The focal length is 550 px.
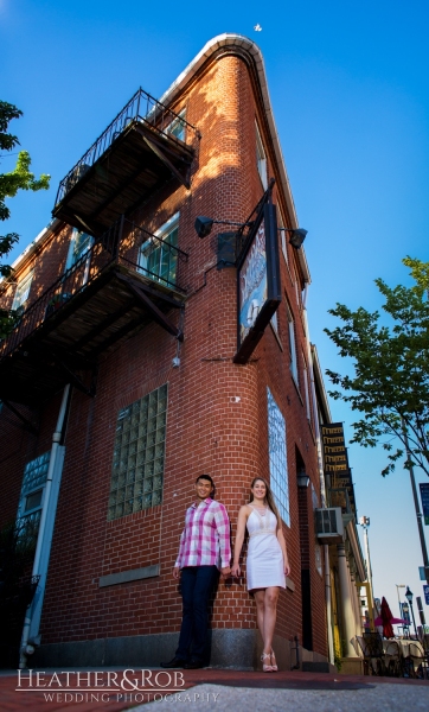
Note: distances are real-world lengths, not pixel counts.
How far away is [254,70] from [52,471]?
9.46 metres

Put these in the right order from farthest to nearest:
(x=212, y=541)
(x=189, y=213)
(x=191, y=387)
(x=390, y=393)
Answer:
(x=390, y=393) → (x=189, y=213) → (x=191, y=387) → (x=212, y=541)

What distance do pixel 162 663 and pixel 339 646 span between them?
12.8 metres

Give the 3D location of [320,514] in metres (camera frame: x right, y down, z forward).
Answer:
(2.41, 3.60, 12.45)

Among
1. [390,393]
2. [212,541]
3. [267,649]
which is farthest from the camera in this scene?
[390,393]

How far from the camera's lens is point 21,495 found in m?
11.6

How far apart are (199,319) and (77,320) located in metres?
2.70

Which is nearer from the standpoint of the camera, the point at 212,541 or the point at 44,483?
the point at 212,541

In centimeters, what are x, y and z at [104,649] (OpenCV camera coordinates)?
(-148, 396, 738)

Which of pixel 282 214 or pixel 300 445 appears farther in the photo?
pixel 282 214

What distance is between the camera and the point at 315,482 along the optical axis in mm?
14156

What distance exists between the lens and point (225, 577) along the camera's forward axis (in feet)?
20.4

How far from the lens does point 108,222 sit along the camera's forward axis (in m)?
12.7

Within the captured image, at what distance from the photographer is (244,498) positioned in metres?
6.81

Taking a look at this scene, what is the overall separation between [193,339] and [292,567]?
13.4 feet

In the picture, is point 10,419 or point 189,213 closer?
point 189,213

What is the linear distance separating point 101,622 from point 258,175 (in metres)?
8.78

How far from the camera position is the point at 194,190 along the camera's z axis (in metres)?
10.5

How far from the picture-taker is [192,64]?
11.9m

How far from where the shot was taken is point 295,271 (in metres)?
16.5

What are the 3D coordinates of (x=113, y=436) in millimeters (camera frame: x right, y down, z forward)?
(-1777, 1403, 9594)

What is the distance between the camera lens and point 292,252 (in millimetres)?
15750

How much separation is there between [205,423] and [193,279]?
2.85 m
